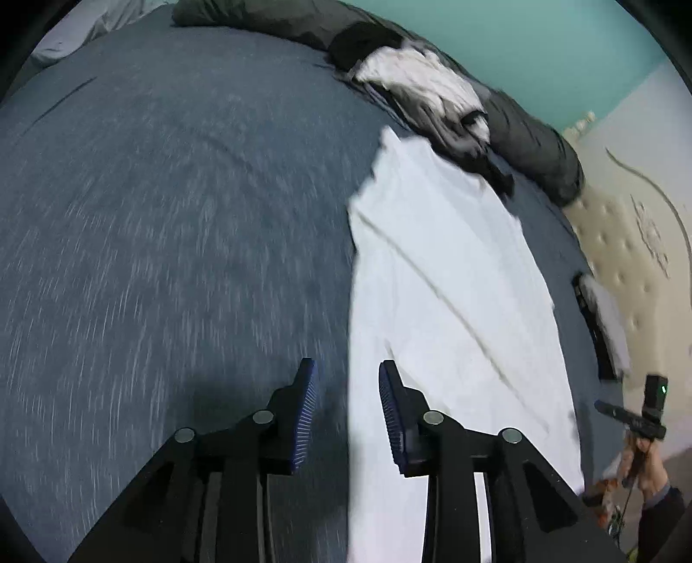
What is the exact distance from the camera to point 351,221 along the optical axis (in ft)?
0.93

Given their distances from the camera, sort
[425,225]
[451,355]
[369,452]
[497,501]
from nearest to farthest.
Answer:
[497,501] → [369,452] → [451,355] → [425,225]

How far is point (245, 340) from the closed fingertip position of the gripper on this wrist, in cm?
9.5

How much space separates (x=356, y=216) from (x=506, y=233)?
380 millimetres

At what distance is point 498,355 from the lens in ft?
1.02

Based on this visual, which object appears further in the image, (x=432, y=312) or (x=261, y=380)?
(x=432, y=312)

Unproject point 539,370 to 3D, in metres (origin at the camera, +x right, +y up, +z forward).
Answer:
(0.317, -0.122, 0.347)

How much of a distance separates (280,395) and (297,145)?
0.32m

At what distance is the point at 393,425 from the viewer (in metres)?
0.08

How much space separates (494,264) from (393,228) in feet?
0.70

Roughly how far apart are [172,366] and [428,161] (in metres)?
0.49

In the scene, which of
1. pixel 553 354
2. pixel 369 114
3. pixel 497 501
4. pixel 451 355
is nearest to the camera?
pixel 497 501

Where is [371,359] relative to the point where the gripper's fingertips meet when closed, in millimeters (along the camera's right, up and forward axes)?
(21, -20, 98)

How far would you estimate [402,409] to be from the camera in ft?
0.27

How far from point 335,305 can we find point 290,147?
0.707 feet

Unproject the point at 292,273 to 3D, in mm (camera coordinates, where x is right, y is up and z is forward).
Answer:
(-47, 20, 228)

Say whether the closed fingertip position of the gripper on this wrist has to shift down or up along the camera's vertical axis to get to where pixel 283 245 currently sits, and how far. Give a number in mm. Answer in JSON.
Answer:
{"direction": "up", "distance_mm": 80}

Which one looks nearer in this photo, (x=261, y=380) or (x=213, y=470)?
(x=213, y=470)

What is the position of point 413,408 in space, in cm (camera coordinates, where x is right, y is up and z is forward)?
(2.2, -3.8, 8.4)

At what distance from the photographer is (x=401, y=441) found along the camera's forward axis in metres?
0.07

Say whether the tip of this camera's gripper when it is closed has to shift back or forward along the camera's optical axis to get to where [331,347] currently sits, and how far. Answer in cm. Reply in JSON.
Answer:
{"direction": "forward", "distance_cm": 8.9}

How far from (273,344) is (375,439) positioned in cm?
11.3

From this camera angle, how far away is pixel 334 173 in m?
0.31

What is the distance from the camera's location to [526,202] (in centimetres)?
71.7

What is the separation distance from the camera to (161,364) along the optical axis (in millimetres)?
149

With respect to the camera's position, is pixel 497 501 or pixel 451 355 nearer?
pixel 497 501

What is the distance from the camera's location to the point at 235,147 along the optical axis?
10.18 inches
